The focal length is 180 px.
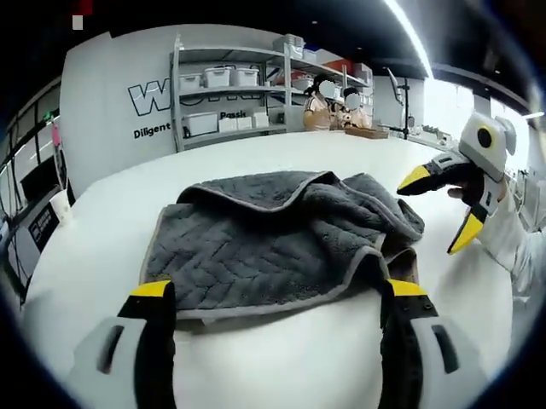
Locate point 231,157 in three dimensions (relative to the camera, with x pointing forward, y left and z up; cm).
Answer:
(59.4, 15.4, 16.4)

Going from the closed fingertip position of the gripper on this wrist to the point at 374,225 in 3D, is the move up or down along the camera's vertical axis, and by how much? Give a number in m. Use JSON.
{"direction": "up", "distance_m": 0.031}

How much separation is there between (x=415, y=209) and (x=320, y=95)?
164.5 centimetres

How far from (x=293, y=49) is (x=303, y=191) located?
9.865 feet

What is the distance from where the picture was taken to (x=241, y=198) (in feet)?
0.65

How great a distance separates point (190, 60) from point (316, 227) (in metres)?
2.72

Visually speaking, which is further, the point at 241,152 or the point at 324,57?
the point at 324,57

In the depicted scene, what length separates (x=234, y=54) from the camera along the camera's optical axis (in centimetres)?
177.2

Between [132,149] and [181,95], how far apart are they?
103.3 cm

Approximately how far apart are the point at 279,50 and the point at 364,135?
7.378ft

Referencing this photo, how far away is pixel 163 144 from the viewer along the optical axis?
6.646 feet

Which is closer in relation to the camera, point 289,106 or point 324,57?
point 289,106

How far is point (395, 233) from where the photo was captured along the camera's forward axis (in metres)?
0.15

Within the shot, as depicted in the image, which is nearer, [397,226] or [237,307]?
[237,307]

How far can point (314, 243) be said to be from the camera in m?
0.17

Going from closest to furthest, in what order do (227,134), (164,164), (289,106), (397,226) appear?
(397,226) → (164,164) → (289,106) → (227,134)

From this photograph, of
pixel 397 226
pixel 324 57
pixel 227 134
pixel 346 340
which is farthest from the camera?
pixel 324 57

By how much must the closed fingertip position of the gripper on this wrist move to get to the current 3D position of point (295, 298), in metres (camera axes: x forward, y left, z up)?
(0.008, -0.018, -0.026)

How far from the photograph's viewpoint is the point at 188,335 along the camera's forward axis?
0.338 ft

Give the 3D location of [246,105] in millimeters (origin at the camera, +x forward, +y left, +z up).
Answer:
(2569, 474, 1602)

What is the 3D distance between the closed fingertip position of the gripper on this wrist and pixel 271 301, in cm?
2.5

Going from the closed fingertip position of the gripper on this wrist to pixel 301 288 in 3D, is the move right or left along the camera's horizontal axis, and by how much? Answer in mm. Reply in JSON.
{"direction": "right", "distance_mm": 23}

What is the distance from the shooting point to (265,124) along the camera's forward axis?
2.53 metres

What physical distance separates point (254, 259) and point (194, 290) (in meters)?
0.06

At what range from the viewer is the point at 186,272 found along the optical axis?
0.14 meters

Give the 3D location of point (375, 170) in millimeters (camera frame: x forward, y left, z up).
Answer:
(445, -278, 95)

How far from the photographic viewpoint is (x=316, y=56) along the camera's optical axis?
305.3 centimetres
